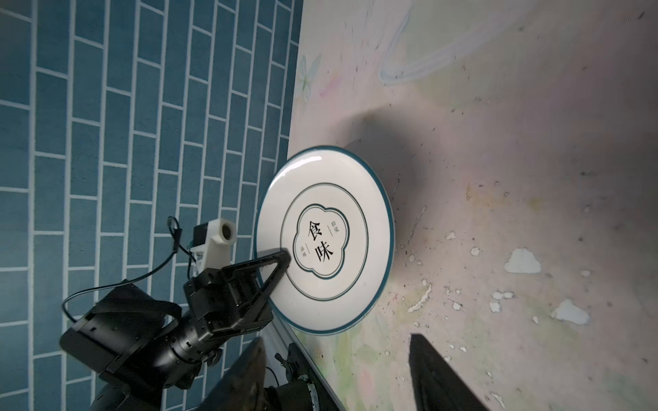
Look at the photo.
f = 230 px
Question: What is the depth value of the spot at (115,153)? Answer in a sentence.
Answer: The spot at (115,153) is at a depth of 17.3 inches.

Question: How far is the spot at (472,217) from me, looking through this camera? Answer in a sentence.
Answer: The spot at (472,217) appears at a camera distance of 7.8 inches.

Question: Range to the spot at (503,247)? Answer in a sentence.
Answer: The range from the camera to the spot at (503,247) is 7.0 inches.

Question: How far away from the viewer does the spot at (448,20) sit? Answer in a sentence.
Answer: The distance from the camera to the spot at (448,20) comes out to 8.9 inches.

Question: Report the point-to-point distance between the spot at (503,247) and the spot at (404,284). Answer in a sentence.
Answer: The spot at (503,247) and the spot at (404,284) sit about 4.0 inches from each other.

Question: Depth to the spot at (597,211), please. Answer in a sentence.
Answer: The range from the camera to the spot at (597,211) is 5.4 inches.

Question: The spot at (597,211) is how far from the spot at (115,153)? Answer in a sentence.
Answer: As the crow flies, the spot at (115,153) to the spot at (597,211) is 25.8 inches.

Question: At what distance from the camera does the spot at (65,359) appear? Answer in a sentence.
Answer: The image puts the spot at (65,359) at a depth of 17.2 inches.

